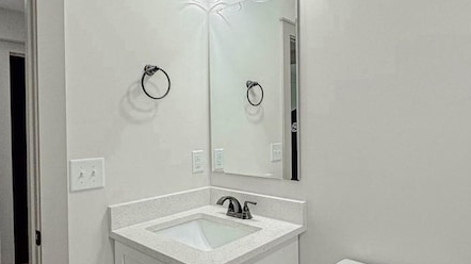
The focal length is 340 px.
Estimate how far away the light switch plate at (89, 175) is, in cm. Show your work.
Endpoints: (69, 175), (104, 175)
True size ~ 14.5 cm
Apparent size = 104 - 69 = 35 px
Distance = focal length * true size / apparent size = 340 * 14.5 / 35 = 140.9 cm
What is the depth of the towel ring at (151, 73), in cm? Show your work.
Endpoints: (155, 65), (155, 100)
True size ~ 16.4 cm
Apparent size = 100 - 65 = 35 px
Distance = focal length * true size / apparent size = 340 * 16.4 / 35 = 159.3 cm
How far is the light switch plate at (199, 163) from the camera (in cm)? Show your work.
Endpoints: (198, 149), (199, 173)
True size ~ 12.7 cm
Apparent size = sqrt((199 - 198)**2 + (173 - 149)**2) = 24 px
Distance = focal length * true size / apparent size = 340 * 12.7 / 24 = 179.9 cm
